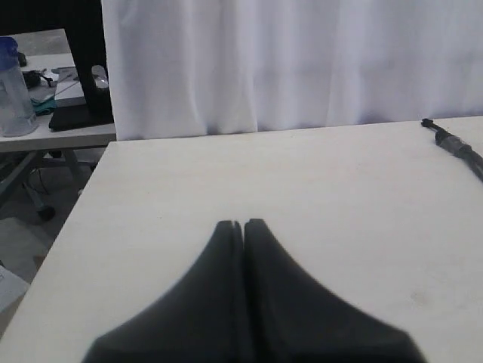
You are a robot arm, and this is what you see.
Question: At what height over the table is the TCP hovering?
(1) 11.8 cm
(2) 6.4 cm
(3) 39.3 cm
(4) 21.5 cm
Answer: 4

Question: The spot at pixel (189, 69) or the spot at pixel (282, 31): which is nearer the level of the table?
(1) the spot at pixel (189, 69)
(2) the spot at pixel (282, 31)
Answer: 1

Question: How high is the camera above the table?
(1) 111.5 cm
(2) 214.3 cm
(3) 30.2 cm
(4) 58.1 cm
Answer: 3

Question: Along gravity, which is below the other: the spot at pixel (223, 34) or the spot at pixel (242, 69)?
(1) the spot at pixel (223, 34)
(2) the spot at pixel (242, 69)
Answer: 2

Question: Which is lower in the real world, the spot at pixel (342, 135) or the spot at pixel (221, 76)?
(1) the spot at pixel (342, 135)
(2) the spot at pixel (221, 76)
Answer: 1

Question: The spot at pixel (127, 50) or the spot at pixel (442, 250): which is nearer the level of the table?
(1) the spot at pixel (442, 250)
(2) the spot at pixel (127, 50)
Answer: 1

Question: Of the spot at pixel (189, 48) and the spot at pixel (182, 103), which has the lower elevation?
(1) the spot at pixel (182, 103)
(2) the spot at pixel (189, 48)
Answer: 1

